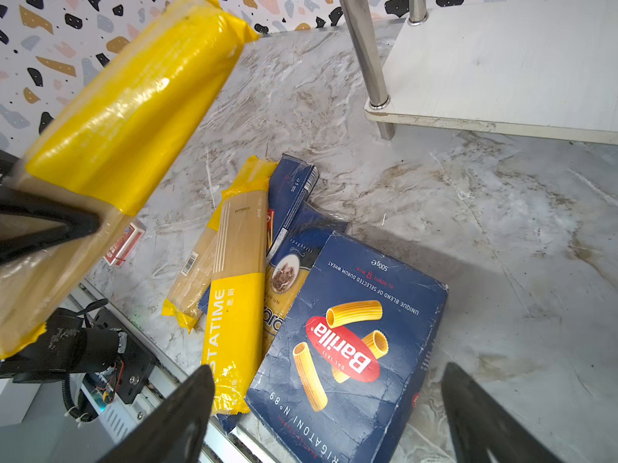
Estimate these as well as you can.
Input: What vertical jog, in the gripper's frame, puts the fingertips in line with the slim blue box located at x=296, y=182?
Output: 0.035 metres down
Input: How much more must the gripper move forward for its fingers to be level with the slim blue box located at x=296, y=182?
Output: 0.342 metres
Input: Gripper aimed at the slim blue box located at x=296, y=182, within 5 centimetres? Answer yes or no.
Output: no
